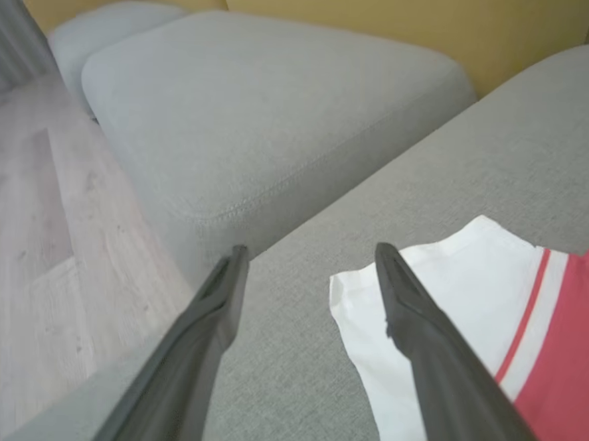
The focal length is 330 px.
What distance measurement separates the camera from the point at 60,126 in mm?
1667

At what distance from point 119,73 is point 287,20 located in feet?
1.601

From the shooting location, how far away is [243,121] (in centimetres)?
48.6

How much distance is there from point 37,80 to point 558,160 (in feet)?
10.587

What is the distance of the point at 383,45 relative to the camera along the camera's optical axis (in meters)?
0.622

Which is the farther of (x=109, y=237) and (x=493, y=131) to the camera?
(x=109, y=237)

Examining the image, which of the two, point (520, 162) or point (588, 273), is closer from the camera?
point (588, 273)

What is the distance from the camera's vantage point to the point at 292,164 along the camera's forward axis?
425 millimetres

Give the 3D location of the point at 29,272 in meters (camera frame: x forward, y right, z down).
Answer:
(0.918, -0.745, 0.148)

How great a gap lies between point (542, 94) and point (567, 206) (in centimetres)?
20.9

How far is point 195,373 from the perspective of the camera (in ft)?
0.220

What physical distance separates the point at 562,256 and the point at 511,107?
24.2 centimetres

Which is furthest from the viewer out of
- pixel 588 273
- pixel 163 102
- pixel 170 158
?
pixel 163 102

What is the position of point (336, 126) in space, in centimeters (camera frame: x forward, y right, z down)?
(45.4, 5.9, -13.2)

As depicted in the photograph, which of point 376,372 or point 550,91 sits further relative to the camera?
point 550,91

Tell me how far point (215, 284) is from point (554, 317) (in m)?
0.188

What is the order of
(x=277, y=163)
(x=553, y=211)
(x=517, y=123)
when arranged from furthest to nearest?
(x=277, y=163), (x=517, y=123), (x=553, y=211)

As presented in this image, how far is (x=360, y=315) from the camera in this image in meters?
0.211

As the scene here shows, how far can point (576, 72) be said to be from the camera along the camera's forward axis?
386 millimetres

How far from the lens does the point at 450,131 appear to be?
36.5 cm

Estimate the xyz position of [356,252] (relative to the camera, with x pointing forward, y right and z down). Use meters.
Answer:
(0.259, 0.050, 0.026)

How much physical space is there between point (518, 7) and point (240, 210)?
20.93 inches

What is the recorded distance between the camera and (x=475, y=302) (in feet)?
0.628
